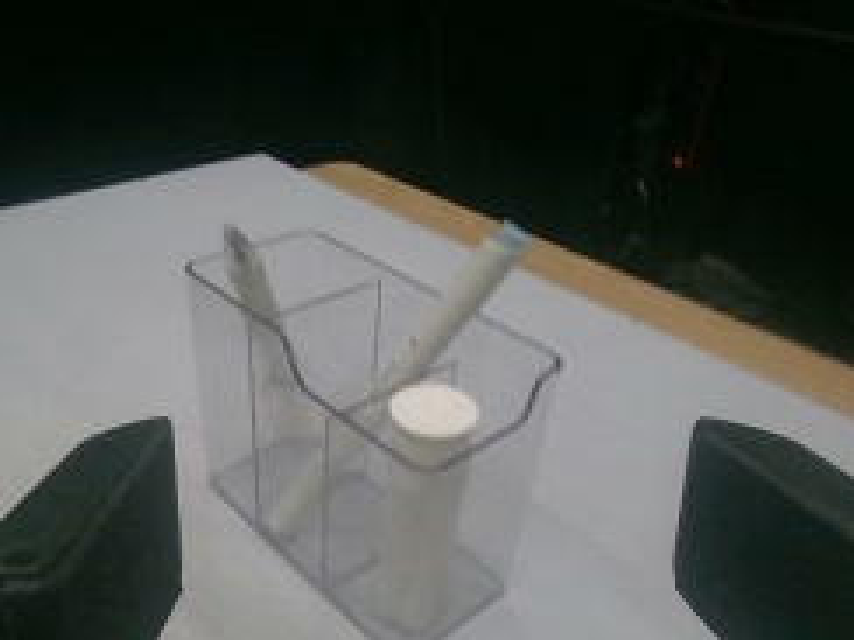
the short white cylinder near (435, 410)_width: 21mm
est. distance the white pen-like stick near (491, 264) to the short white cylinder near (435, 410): 51mm
